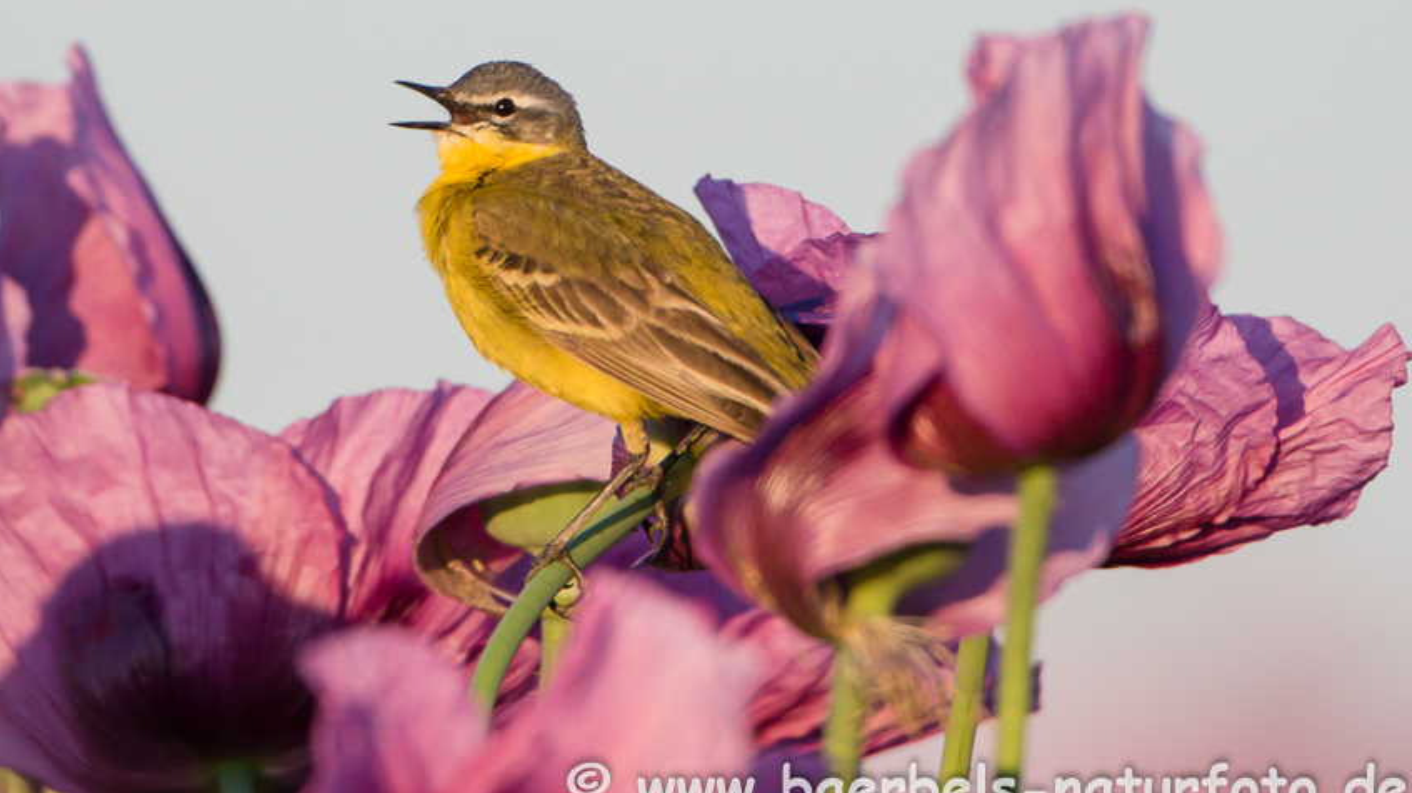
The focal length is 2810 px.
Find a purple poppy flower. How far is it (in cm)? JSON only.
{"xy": [1044, 259], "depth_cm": 46.4}
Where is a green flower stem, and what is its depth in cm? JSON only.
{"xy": [549, 590], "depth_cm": 51.6}
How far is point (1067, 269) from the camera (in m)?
0.466
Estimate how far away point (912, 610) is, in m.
0.508
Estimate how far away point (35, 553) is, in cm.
53.2
